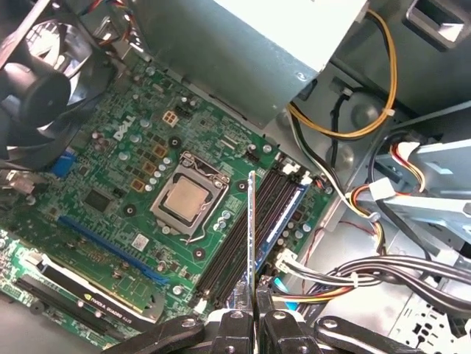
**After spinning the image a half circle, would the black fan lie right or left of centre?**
right

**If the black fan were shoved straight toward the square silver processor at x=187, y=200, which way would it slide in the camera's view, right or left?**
right

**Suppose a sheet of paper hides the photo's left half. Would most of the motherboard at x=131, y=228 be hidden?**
yes

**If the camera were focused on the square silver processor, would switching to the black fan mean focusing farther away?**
no

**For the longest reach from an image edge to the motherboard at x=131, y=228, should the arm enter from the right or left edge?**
right

